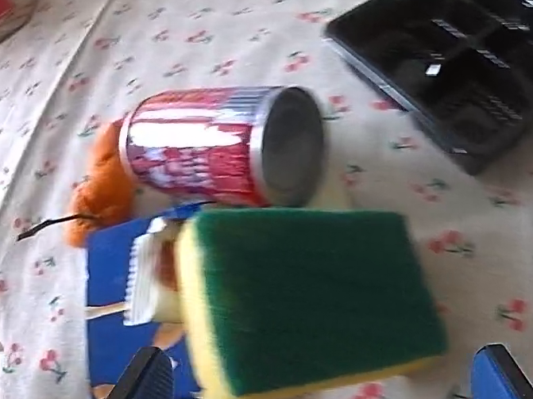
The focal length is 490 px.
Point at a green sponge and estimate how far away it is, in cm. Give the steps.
Location: (295, 299)
Endpoints: (292, 209), (324, 387)
Apparent size = √((324 - 292)² + (387 - 209)²) = 181 px
Actual size ≈ 5.9 cm
Distance = focal length × actual size / apparent size = 490 × 5.9 / 181 = 16.0 cm
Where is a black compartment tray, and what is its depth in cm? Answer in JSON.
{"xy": [463, 45], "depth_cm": 23.1}
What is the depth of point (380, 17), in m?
0.26
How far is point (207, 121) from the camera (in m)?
0.19
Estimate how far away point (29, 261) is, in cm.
24.2
